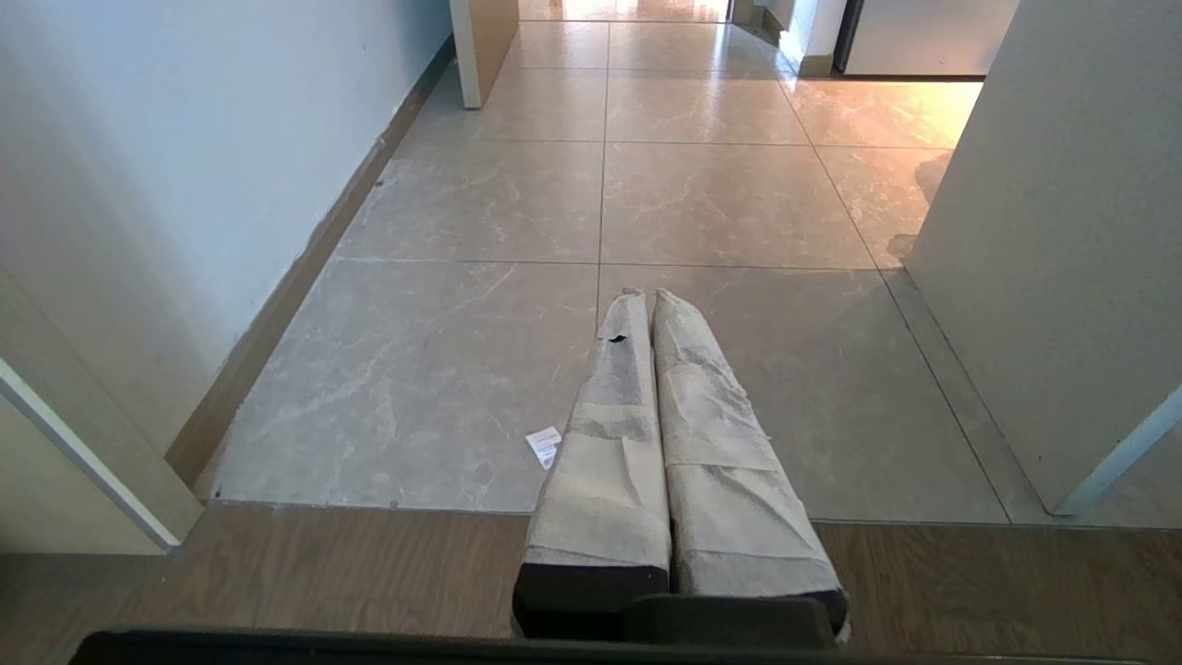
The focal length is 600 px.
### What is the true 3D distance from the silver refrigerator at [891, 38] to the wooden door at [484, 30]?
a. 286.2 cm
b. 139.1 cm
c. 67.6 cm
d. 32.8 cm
b

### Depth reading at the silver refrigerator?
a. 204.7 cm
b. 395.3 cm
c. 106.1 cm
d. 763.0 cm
a

